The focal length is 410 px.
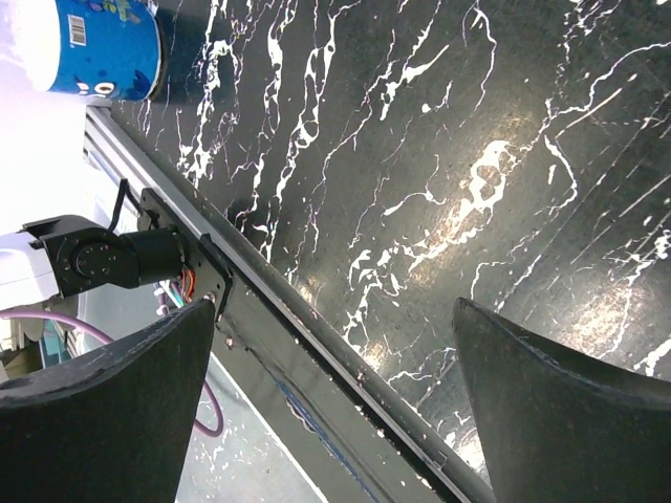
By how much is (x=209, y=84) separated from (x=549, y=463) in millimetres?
436

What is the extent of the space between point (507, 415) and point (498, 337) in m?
0.019

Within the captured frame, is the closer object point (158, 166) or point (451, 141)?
point (451, 141)

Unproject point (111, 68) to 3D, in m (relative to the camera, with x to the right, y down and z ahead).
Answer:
(-0.242, -0.199, 0.431)

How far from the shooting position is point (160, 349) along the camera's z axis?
0.103 meters

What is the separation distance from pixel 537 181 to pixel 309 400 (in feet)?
0.930

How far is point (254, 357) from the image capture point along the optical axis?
0.439 m

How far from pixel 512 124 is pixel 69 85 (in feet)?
1.437

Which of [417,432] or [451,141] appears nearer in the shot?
[451,141]

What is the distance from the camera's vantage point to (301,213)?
1.191ft

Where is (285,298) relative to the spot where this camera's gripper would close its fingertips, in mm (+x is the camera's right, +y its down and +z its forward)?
(-52, 22, 260)

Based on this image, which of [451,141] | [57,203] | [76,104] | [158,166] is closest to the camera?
[451,141]

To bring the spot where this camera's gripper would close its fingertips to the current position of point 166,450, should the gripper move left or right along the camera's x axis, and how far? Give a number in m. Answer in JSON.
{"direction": "left", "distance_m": 0.044}

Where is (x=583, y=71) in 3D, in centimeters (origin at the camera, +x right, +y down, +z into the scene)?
(12.7, -9.6, 21.1)

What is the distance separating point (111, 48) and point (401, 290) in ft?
1.274

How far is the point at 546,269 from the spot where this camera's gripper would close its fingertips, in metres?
0.153

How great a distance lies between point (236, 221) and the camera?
0.427m

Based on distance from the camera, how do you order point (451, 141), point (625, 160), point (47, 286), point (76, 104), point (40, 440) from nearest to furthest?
point (40, 440), point (625, 160), point (451, 141), point (47, 286), point (76, 104)

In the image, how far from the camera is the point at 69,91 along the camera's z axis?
437 millimetres

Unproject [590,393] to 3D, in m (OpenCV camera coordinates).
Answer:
(0.042, 0.023, 0.068)

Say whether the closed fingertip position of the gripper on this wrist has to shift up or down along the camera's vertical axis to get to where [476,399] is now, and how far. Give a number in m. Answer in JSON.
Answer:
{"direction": "down", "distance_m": 0.024}

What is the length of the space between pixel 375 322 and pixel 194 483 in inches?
18.16

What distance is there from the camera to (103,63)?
42.2cm

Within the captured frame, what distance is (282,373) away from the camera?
416 millimetres

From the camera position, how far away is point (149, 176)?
528mm

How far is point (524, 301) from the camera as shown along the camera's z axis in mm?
251

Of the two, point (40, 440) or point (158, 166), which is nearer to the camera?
point (40, 440)
